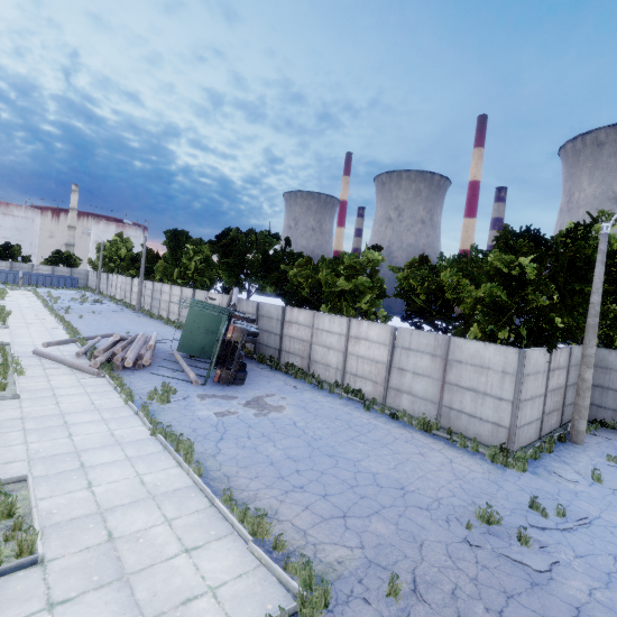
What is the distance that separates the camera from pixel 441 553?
7.29 m

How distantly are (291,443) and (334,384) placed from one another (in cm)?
753

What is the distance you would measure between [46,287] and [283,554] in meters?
71.1

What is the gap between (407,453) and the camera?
38.7 ft

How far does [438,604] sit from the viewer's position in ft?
19.9

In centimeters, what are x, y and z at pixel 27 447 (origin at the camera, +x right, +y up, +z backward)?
(-740, -366, -979)

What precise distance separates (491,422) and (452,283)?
790 centimetres

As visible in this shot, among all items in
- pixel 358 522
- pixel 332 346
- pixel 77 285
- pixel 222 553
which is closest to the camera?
pixel 222 553

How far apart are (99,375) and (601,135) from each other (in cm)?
9462

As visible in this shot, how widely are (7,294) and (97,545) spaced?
2059 inches

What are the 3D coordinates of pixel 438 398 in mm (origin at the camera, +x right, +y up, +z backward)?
(5370, -3731, -14756)

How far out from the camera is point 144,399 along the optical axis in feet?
45.9

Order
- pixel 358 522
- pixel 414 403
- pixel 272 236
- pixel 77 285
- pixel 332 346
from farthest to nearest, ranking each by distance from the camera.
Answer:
1. pixel 77 285
2. pixel 272 236
3. pixel 332 346
4. pixel 414 403
5. pixel 358 522

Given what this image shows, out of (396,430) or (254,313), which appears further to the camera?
(254,313)

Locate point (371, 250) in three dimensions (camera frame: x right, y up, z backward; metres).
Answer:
(3.65, 3.29, -20.29)

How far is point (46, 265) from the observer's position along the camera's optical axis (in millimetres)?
73146

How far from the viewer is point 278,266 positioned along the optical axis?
3065 centimetres

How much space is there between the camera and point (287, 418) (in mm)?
13777

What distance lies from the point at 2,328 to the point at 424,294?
27787 mm

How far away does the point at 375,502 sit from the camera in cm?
886

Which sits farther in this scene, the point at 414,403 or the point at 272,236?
the point at 272,236

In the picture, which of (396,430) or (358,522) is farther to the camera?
(396,430)

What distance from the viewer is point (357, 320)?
18.2 metres
